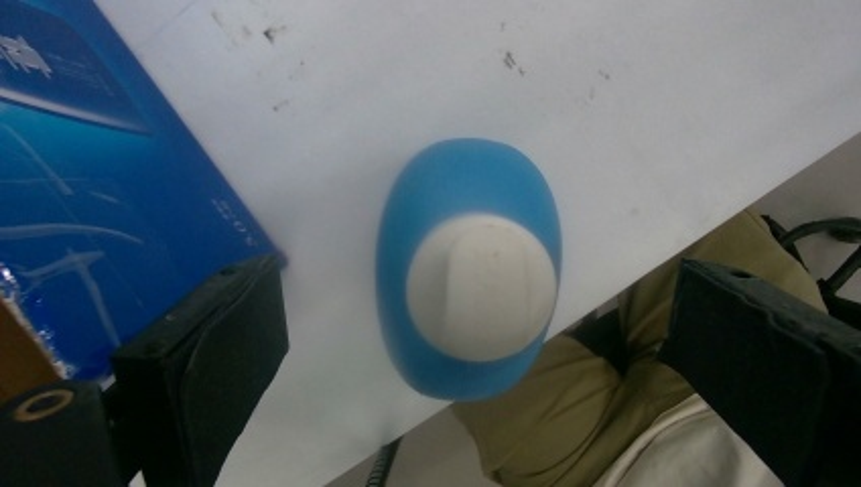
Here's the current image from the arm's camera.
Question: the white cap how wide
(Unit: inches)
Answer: Around 1.3 inches, I'd say.

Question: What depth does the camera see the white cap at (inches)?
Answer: 3.6 inches or so.

